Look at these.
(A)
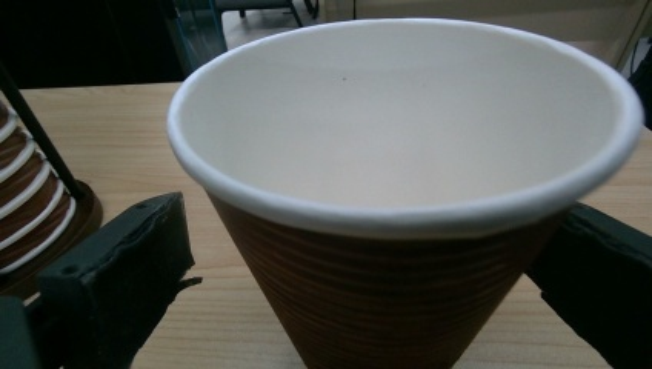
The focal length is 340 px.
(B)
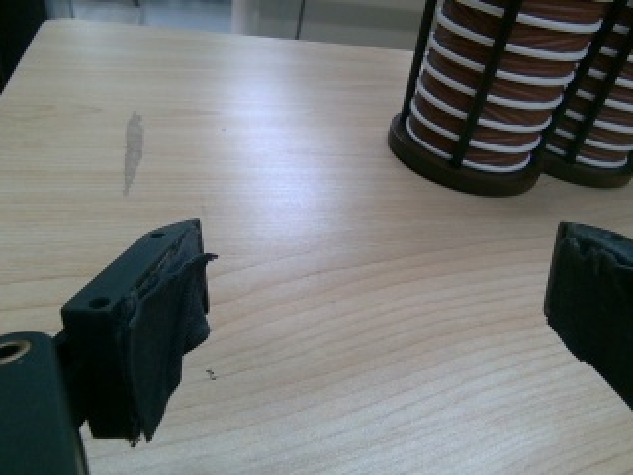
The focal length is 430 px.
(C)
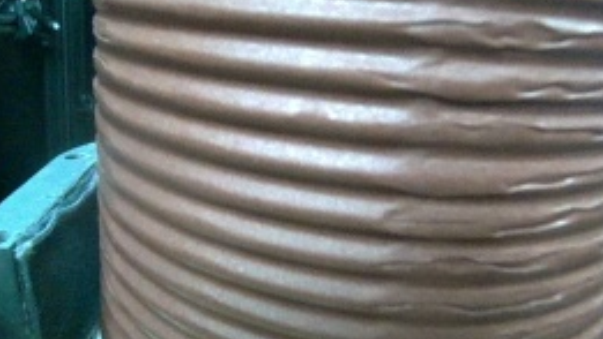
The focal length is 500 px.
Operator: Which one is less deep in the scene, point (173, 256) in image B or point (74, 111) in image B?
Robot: Point (173, 256) in image B
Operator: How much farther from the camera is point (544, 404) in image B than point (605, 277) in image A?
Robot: 8.7 cm
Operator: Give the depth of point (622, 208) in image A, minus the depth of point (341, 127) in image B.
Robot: -13.1 cm
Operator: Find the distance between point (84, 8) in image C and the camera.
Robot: About 116.9 cm
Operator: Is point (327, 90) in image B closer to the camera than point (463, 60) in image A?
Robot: Nope
